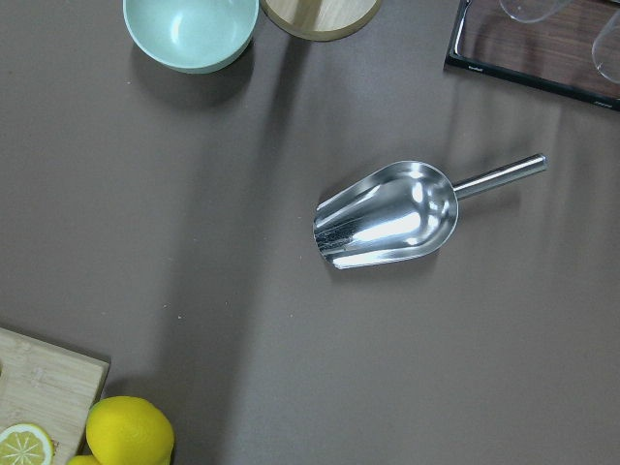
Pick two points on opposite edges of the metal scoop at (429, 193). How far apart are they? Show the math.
Physical span ≈ 8.5 cm
Opposite edges: (424, 163), (439, 247)
Span in the image = √((439 − 424)² + (247 − 163)²) = 85 px
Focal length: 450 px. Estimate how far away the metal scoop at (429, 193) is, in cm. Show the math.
Depth = focal length × physical span / span in the image = 450 × 8.5 / 85 = 45.0 cm
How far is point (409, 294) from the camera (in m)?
0.478
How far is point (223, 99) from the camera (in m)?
0.493
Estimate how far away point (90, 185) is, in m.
0.483
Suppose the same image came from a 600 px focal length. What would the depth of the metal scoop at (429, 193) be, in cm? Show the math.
Depth = focal length × physical span / span in the image = 600 × 8.5 / 85 = 60.0 cm
